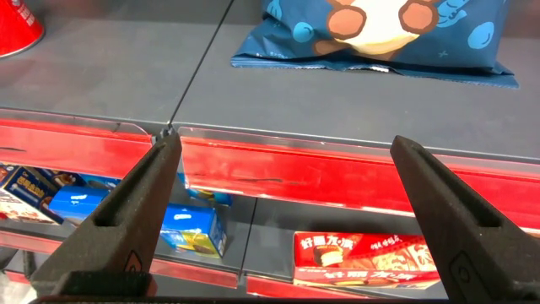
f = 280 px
the spot at pixel (315,26) depth (inches) = 7.7
distance from the spot at pixel (530,156) to the spot at pixel (315,26) (inches) = 6.3
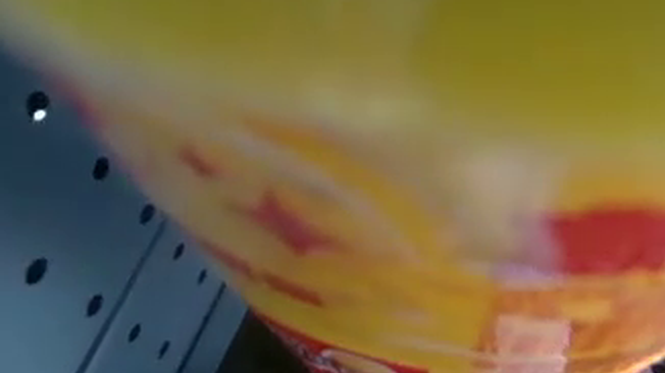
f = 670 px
the spot at pixel (119,294) depth (inches) = 6.4
distance from the spot at pixel (11,100) to the spot at pixel (80,160) (inches) = 0.9
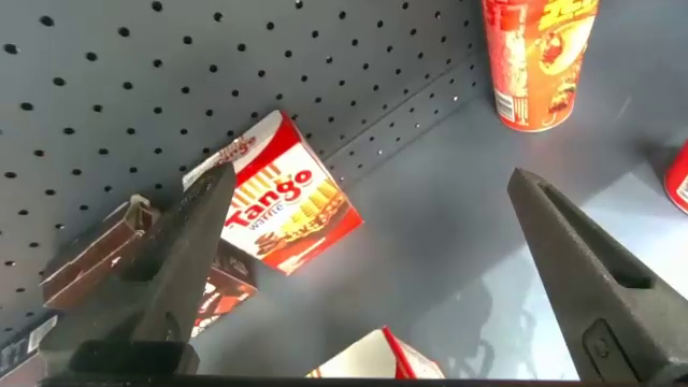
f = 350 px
the spot at pixel (224,57) depth (inches) = 9.5
distance from the spot at pixel (635,298) to the spot at pixel (31,246) (inches) = 14.2
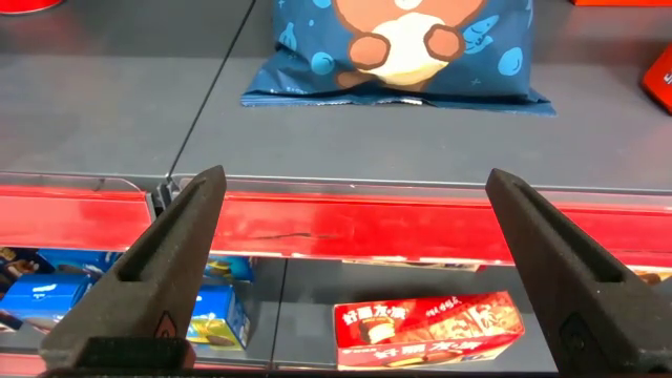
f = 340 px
the spot at pixel (246,89) depth (inches) = 10.3
distance from the spot at pixel (246,89) to the spot at pixel (119,319) (inches) = 8.7
